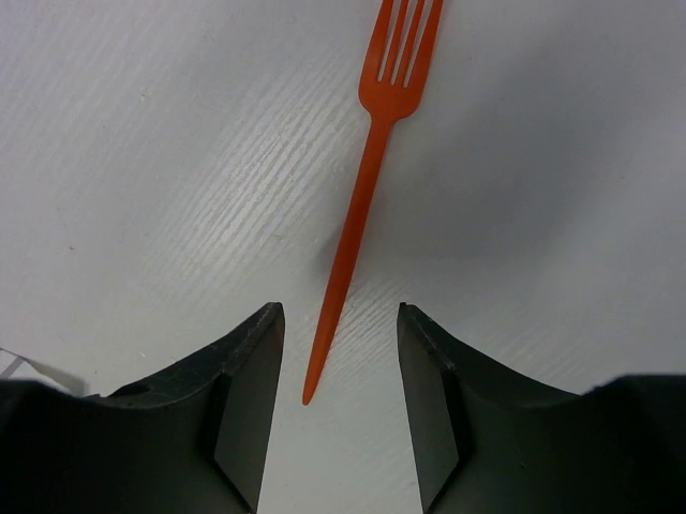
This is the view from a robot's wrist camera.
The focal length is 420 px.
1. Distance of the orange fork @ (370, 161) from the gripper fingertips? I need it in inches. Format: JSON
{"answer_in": 2.3}
